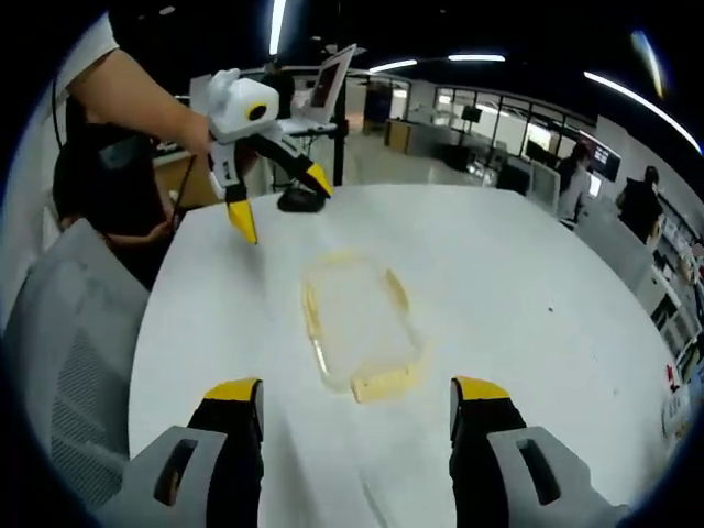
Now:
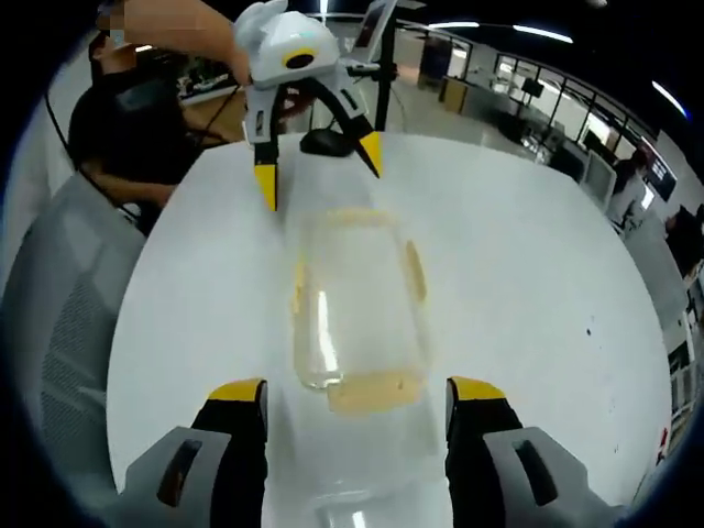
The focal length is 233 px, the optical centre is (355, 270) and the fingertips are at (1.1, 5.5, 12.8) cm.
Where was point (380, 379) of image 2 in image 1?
[392, 368]
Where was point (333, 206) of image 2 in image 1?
[317, 252]
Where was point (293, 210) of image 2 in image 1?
[284, 259]
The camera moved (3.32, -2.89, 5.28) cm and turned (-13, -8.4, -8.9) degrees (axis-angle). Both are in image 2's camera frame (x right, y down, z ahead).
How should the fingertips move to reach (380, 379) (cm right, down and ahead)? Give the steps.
Match in image 1: (392, 368)
Lens distortion: small
Corrected for the turn = (392, 368) rotated by (13, 8.4, 8.9) degrees = (413, 319)
Disparity in y = 319 - 379 = -60 px
Pixels from centre = 319 - 270 = 49 px
Depth = (focal length × move down - pixels from centre × move ahead) / disparity = (233 × (-2.89) - 49 × 5.28) / (-60) = (-673.37 - 258.72) / (-60) = -932.09 / (-60) = 15.5 cm
Right of the camera ≈ 1.8 cm
Down from the camera ≈ 7.8 cm
Offset = (right, down, depth) - fingertips = (1.8, 7.8, 15.5) - (1.1, 5.5, 12.8) = (0.7, 2.3, 2.7) cm
If I closed now, would that point be between the fingertips? no
